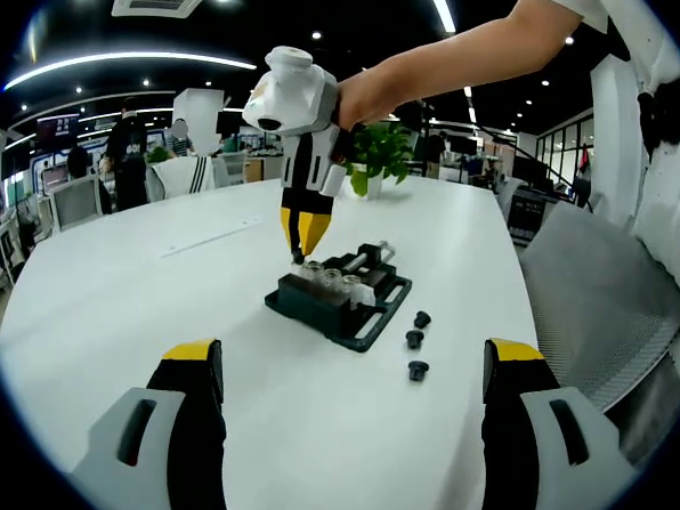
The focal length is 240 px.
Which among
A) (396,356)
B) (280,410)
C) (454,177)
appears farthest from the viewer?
(454,177)

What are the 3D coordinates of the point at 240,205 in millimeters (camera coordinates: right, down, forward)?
(-322, -154, 721)

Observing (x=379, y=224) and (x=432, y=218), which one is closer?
(x=379, y=224)

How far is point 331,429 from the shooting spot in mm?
145

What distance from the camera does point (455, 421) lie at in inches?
5.58

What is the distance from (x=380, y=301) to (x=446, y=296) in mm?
101

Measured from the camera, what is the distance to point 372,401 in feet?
0.555

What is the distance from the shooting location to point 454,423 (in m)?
0.140

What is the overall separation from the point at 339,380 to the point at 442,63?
308mm

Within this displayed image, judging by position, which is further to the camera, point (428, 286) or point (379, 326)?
point (428, 286)

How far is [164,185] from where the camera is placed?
2.673ft

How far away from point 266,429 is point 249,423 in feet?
0.047

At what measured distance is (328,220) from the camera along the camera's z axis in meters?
0.243

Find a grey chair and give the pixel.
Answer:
[604, 306]

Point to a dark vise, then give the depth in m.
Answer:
(363,316), 0.254 m

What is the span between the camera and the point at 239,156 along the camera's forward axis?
2.912 metres

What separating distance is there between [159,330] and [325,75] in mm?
322

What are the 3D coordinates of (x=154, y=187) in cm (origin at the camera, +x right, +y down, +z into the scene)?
(-81.8, -27.8, 80.1)

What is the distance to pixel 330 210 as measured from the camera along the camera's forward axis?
24.1cm
